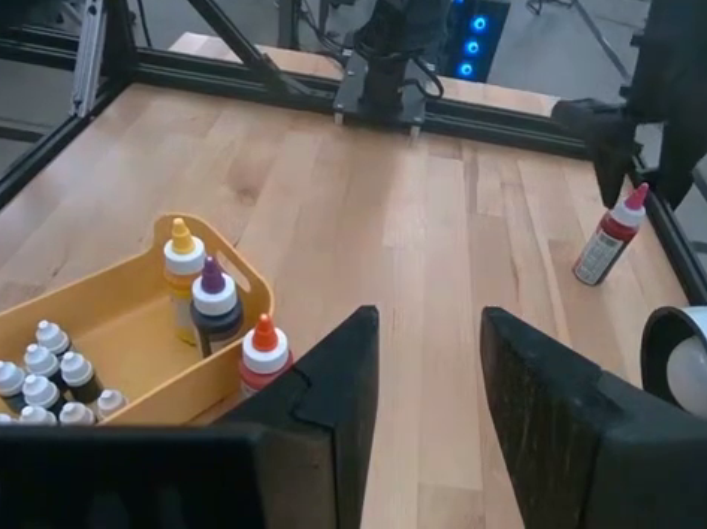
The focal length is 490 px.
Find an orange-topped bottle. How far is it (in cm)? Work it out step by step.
Pixel: (266, 357)
Edges: (239, 369), (283, 335)
Size in the image = √((283 − 239)² + (369 − 335)²) = 56 px
Actual size ≈ 3.5 cm
Distance = focal length × actual size ÷ size in the image = 490 × 3.5 ÷ 56 = 30.6 cm
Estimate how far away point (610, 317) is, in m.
0.483
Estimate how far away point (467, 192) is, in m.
0.603
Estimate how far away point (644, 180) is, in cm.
64.5
